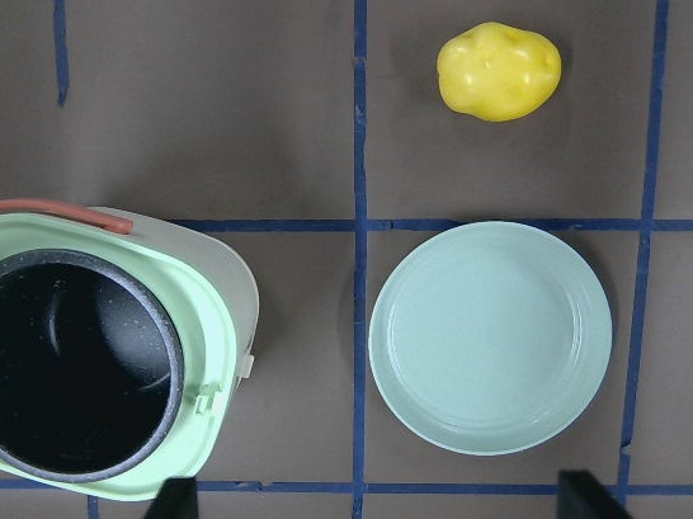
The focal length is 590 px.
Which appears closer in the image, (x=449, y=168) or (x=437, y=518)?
(x=449, y=168)

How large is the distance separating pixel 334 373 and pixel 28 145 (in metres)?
0.33

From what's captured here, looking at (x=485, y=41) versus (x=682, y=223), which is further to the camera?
(x=682, y=223)

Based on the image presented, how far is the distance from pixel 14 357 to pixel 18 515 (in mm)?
246

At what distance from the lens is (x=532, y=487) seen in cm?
53.4

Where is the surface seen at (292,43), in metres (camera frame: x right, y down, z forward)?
(-0.044, -0.176, 0.479)

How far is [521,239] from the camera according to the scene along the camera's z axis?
485mm

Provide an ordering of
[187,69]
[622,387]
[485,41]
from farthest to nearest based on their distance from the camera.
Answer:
[622,387], [187,69], [485,41]

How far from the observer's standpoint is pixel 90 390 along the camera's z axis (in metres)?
0.45

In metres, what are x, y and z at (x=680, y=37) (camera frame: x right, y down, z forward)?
(0.269, -0.179, 0.477)

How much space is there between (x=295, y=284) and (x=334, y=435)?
0.14m

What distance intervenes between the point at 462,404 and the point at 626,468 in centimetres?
16.5

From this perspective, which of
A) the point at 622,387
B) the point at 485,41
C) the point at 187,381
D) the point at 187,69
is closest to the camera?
the point at 187,381

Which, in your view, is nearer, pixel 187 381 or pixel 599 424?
pixel 187 381

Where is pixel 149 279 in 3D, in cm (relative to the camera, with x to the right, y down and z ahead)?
(-11.0, 1.1, 32.5)

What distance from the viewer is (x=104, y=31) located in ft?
1.57

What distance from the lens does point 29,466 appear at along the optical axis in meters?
0.34

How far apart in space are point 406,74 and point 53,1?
0.962 feet

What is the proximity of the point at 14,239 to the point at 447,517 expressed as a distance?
0.43 metres

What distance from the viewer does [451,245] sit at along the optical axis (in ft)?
1.60

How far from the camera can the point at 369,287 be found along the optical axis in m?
0.51

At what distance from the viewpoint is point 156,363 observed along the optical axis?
45.6 cm

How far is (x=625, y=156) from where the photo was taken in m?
0.49
